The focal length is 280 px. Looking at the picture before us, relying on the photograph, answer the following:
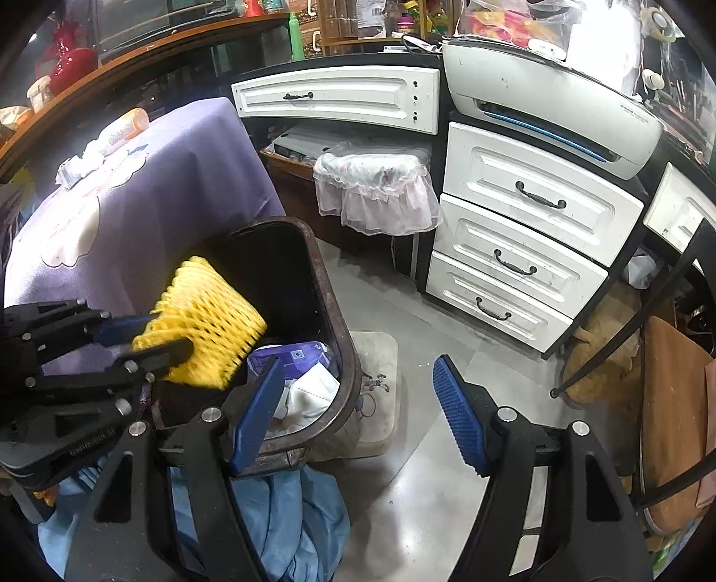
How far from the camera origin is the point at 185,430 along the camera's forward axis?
0.062 m

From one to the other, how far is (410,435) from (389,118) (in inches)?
30.36

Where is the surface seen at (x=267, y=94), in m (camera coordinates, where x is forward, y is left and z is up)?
(0.672, 0.287, 0.614)

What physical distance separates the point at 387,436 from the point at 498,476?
0.458 m

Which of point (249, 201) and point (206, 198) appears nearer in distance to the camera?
point (206, 198)

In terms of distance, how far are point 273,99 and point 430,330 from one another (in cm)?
88.2

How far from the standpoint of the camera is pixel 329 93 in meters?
0.559

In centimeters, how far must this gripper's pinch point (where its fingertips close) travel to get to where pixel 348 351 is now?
10.1

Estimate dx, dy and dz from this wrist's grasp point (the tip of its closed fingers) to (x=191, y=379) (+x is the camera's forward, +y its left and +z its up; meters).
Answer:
(0.020, 0.111, -0.023)

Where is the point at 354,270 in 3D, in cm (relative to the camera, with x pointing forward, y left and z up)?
(102.0, 1.8, 7.1)

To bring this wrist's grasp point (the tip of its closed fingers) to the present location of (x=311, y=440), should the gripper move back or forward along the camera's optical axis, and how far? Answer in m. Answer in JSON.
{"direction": "forward", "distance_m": 0.054}

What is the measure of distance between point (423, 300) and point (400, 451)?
1.627 ft

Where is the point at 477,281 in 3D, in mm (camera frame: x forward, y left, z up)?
(680, -312, 20)

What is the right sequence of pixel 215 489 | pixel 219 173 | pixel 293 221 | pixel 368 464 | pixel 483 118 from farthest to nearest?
pixel 368 464
pixel 483 118
pixel 293 221
pixel 219 173
pixel 215 489

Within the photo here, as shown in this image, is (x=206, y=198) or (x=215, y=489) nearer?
(x=215, y=489)

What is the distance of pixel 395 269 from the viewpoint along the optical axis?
100.4 cm

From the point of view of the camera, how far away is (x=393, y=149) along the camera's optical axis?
2.122ft

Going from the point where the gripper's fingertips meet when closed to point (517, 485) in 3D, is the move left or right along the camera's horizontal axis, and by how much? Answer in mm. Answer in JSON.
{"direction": "right", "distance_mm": 36}

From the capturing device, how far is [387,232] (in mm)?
711

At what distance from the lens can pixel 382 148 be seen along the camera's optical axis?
680 millimetres

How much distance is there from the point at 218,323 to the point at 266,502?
256 millimetres

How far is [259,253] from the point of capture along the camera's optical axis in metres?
0.388

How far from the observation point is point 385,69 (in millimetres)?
436

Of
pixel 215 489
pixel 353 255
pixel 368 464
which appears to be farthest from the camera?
pixel 353 255

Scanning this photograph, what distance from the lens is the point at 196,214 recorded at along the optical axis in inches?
11.43

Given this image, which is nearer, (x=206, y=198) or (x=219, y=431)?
(x=219, y=431)

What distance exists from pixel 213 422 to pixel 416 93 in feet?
1.957
